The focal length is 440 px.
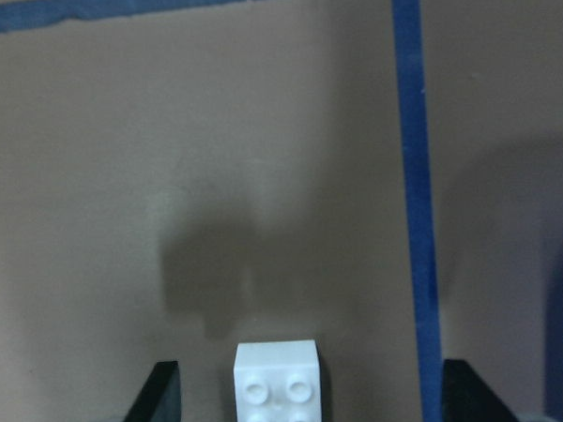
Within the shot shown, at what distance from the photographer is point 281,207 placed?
0.169m

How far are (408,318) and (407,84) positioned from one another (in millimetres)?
92

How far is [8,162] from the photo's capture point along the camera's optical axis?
165mm

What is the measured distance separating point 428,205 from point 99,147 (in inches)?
5.02

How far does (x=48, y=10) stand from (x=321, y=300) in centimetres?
14.9

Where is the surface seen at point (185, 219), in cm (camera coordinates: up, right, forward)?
(-0.3, -3.8, 17.0)

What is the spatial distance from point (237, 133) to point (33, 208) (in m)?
0.085

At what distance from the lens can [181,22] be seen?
157 mm

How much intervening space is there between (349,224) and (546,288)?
0.270 ft

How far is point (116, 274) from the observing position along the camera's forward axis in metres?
0.173

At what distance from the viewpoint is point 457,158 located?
165 millimetres

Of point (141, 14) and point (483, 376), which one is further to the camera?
point (483, 376)

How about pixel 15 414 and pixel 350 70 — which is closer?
pixel 350 70

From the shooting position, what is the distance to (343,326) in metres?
0.178

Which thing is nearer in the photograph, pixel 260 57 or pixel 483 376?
pixel 260 57

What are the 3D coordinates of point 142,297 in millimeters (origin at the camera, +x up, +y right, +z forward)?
(-35, -56, 175)

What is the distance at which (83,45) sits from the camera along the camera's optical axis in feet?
0.519

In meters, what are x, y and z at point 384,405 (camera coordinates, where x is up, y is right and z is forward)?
(-0.082, 0.043, 0.185)

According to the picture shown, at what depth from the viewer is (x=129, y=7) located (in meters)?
0.156

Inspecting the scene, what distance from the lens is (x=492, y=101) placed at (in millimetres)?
162

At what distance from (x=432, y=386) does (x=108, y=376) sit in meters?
0.135
